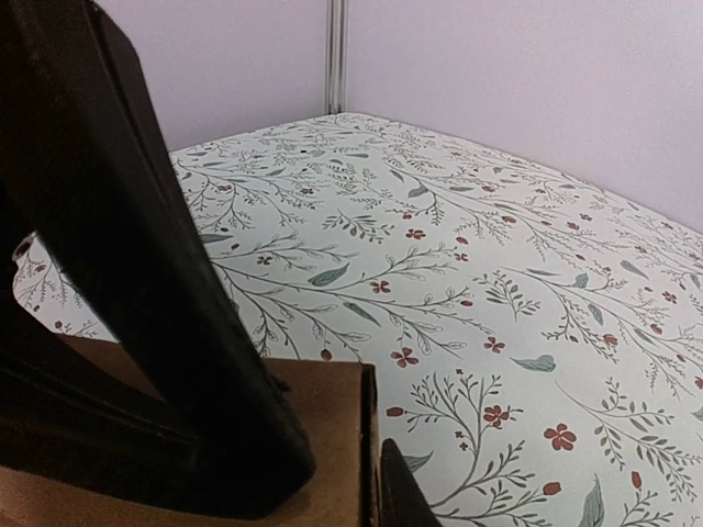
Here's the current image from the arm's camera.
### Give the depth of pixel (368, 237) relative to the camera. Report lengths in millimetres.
Estimated at 300mm.

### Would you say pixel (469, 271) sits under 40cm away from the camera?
yes

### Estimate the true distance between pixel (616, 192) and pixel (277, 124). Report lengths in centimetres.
Straight line: 59.6cm.

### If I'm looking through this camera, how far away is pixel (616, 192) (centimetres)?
Somewhere near 43.8cm.

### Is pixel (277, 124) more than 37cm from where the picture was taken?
yes

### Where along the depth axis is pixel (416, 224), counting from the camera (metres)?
0.323m, roughly.

